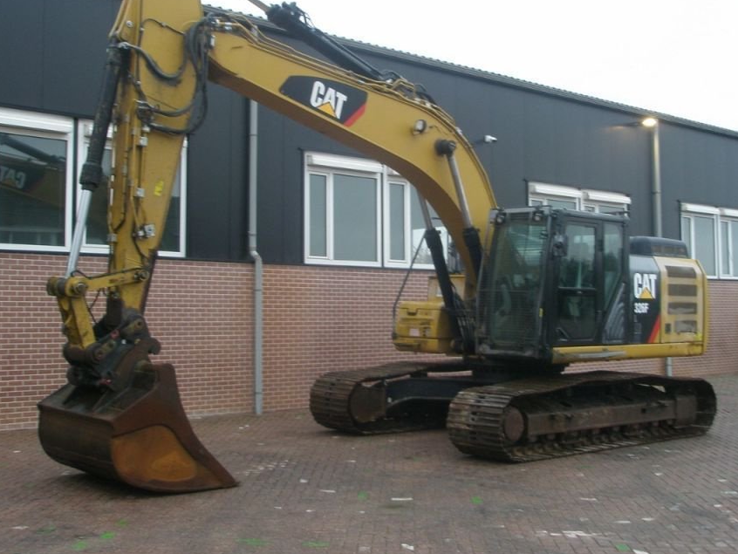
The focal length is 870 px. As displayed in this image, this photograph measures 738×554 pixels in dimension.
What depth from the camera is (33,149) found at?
11489mm

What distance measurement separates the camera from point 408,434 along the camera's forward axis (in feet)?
37.1

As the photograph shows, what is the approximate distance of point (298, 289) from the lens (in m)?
13.6

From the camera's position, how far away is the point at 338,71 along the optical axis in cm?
919

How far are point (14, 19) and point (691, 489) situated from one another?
9.85m

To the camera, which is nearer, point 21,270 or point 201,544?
point 201,544

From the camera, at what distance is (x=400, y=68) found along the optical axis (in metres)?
15.2

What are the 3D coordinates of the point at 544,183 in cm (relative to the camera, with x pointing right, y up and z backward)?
(352, 187, -1748)

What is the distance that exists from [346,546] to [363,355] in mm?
8293

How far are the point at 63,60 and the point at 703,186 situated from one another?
15.5m

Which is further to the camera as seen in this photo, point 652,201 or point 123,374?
point 652,201

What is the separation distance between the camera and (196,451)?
7543mm

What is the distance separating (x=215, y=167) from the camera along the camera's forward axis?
12.9m

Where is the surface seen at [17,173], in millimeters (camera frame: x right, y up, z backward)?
(-4652, 1371, -11327)

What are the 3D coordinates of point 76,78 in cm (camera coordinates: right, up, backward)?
(-403, 272, -1179)

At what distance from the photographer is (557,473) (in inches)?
351

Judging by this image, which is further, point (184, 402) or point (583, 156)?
point (583, 156)

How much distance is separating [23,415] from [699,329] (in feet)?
29.5

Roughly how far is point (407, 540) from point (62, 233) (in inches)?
290

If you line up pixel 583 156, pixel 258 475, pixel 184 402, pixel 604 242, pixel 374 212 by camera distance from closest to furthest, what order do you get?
pixel 258 475 → pixel 604 242 → pixel 184 402 → pixel 374 212 → pixel 583 156

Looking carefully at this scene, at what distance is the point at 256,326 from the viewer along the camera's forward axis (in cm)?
1313

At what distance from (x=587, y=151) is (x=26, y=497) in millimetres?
14224

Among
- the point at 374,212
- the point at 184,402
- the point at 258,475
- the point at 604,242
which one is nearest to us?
the point at 258,475
